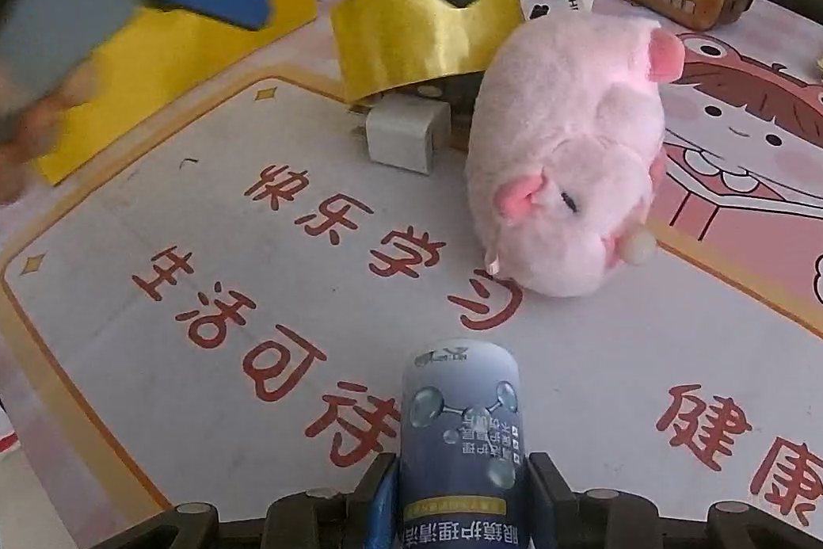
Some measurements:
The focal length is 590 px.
Should I tell a person facing the camera to turn to their right from the white charger block at [402, 133] to find the pink plush pig? -> no
If the pink plush pig tows the white charger block at [402, 133] behind it, which way is the pair heading in the image, left or right? -> right
If a torch held at the camera lights two identical objects, which ends up lit more strongly, the pink plush pig or the blue-and-white bottle at [462, 478]? -> the blue-and-white bottle
